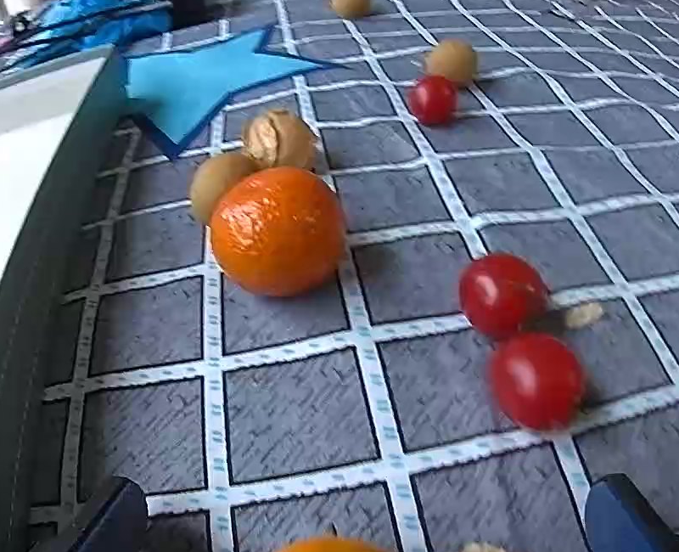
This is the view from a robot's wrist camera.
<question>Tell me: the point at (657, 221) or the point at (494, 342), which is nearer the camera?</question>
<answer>The point at (494, 342)</answer>
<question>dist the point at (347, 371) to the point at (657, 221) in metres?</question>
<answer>About 0.130m</answer>
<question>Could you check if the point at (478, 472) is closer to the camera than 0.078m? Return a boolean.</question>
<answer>False</answer>
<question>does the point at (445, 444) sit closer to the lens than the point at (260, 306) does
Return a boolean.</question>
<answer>True</answer>
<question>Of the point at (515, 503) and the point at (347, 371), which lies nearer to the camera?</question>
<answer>The point at (515, 503)</answer>
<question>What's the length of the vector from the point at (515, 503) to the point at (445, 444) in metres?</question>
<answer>About 0.022m</answer>
